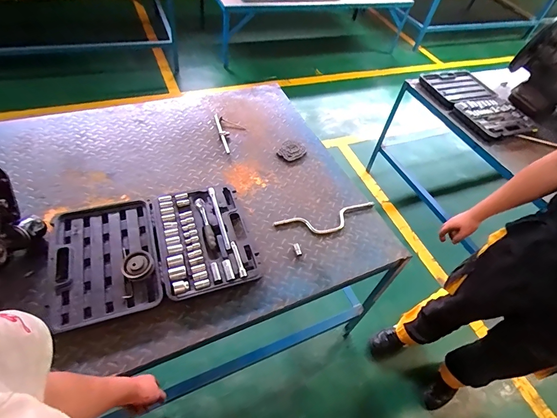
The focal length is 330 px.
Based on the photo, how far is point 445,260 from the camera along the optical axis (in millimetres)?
1958

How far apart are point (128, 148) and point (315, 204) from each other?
0.720 meters

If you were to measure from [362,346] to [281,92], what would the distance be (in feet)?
3.976

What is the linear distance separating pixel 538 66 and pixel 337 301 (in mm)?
1568

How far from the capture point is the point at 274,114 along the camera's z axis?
1461 millimetres

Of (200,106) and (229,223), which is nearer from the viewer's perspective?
(229,223)

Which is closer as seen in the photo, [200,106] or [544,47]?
[200,106]

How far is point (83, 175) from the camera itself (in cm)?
107.6

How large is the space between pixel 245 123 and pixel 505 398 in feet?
5.180

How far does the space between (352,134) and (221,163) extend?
1518 millimetres

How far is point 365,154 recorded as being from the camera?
8.026ft

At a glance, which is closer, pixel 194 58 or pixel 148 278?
pixel 148 278

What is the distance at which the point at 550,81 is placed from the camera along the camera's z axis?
1.666 meters

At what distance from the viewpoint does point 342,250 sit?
1032 mm

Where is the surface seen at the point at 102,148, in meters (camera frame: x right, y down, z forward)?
(-0.640, -0.218, 1.199)

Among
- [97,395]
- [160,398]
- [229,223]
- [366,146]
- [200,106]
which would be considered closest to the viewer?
[97,395]

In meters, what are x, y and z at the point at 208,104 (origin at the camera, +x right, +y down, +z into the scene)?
(-0.308, -0.462, 1.455)

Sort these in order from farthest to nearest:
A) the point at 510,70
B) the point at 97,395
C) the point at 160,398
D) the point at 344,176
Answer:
the point at 510,70
the point at 344,176
the point at 160,398
the point at 97,395

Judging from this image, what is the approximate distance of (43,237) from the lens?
0.946 meters

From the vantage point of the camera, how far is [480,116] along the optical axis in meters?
1.567

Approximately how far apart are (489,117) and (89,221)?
68.85 inches

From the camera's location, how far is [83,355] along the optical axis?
775 mm

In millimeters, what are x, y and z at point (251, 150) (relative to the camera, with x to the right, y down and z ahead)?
(-106, -226, 1284)
